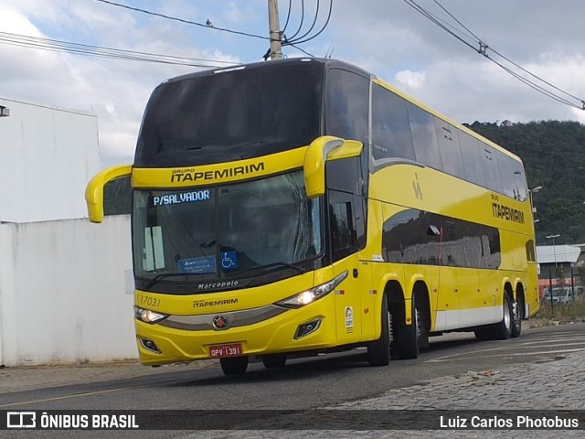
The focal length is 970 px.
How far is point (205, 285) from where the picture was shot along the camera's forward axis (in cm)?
1262

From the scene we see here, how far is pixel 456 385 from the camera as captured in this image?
35.9 feet

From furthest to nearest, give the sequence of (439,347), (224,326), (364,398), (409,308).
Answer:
(439,347) > (409,308) > (224,326) > (364,398)

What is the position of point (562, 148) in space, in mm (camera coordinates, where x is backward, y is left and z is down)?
(-69375, -19358, -5077)

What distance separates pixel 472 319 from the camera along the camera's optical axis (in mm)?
19672

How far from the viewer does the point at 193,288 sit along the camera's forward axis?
498 inches

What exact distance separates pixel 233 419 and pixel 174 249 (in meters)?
4.11

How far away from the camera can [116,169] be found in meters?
13.6

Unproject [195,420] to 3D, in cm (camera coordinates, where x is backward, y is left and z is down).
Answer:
(-930, 93, 193)

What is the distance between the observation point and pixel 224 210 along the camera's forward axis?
42.1ft

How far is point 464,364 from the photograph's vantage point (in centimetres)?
1402

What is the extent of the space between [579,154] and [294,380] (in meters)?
60.4

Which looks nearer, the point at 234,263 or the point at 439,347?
the point at 234,263

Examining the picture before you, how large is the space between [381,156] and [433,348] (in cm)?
721

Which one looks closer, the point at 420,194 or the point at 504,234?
the point at 420,194

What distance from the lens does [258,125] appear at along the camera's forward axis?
43.1 feet

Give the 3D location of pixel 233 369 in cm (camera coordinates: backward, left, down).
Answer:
(-1564, 95, 241)

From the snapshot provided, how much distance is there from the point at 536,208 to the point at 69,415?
67621 millimetres

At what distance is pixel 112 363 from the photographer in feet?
77.4

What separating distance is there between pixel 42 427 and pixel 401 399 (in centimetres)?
363

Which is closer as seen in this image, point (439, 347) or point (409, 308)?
point (409, 308)

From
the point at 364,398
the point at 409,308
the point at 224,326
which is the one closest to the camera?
the point at 364,398

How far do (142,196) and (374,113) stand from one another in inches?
155
